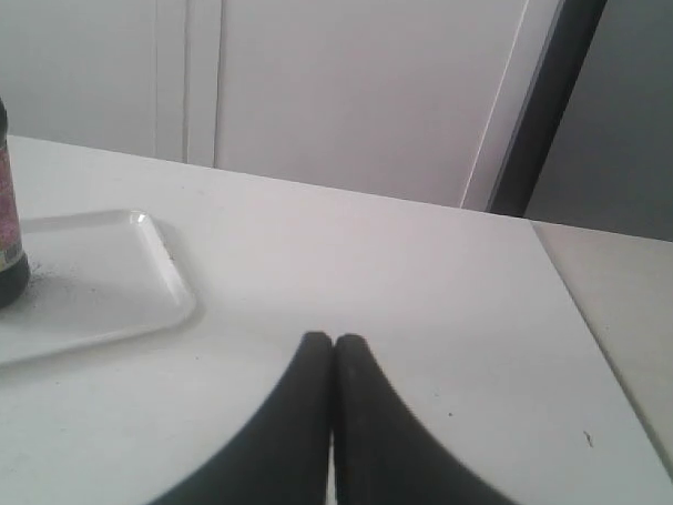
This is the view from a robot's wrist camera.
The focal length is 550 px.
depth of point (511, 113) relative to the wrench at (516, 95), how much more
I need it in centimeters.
not in frame
